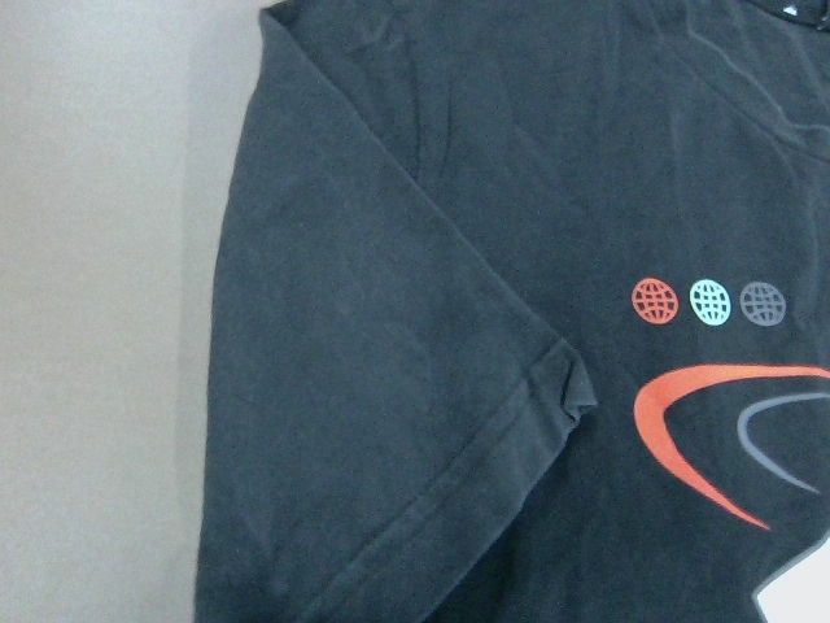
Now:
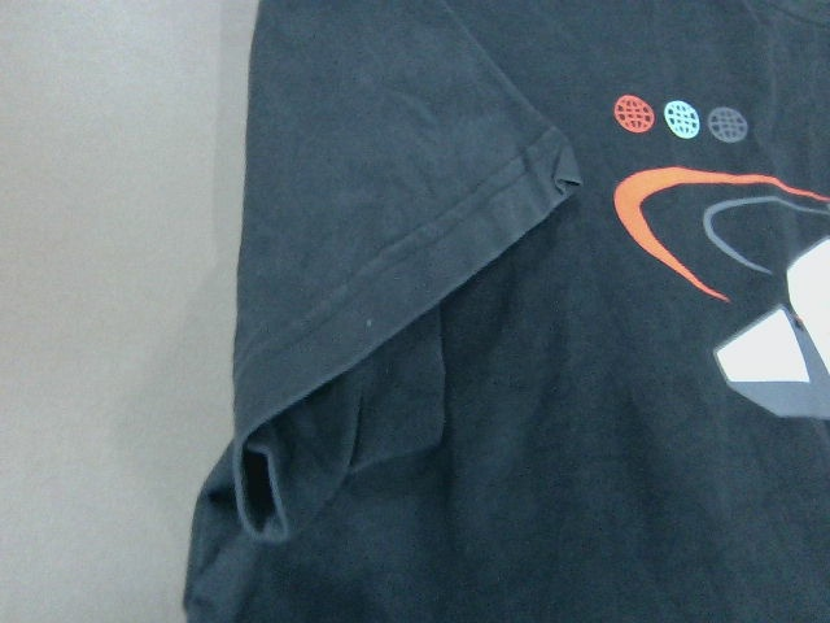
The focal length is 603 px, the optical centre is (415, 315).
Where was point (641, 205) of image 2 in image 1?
[665, 416]
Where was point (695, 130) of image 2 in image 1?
[726, 314]
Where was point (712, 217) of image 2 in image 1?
[748, 423]
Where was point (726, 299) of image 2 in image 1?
[767, 527]
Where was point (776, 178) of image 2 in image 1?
[821, 368]
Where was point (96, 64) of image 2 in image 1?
[44, 303]
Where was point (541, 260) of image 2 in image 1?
[551, 501]
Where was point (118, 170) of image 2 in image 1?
[67, 435]
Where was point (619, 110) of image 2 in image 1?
[638, 298]
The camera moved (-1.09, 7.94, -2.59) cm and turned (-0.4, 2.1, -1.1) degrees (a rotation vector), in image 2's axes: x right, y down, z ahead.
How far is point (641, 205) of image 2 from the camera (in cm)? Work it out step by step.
Match in image 1: (665, 416)
Lens distortion: small
Without the rotation = (665, 416) rotated by (0.4, -2.1, 1.1) degrees = (637, 415)
Disparity in y = 415 - 205 = 210 px
Pixels from centre = 415 - 315 = 100 px
Depth = (focal length * move down - pixels from centre * move ahead) / disparity = (603 * 7.94 - 100 * (-2.59)) / 210 = (4787.82 - (-259)) / 210 = 5046.82 / 210 = 24.0 cm
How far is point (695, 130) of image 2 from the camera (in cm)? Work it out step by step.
Match in image 1: (726, 314)
Lens distortion: small
Without the rotation = (726, 314) rotated by (0.4, -2.1, 1.1) degrees = (699, 315)
Disparity in y = 315 - 130 = 185 px
Pixels from centre = 315 - 315 = 0 px
Depth = (focal length * move down - pixels from centre * move ahead) / disparity = (603 * 7.94 - 0 * (-2.59)) / 185 = (4787.82 - 0) / 185 = 4787.82 / 185 = 25.9 cm
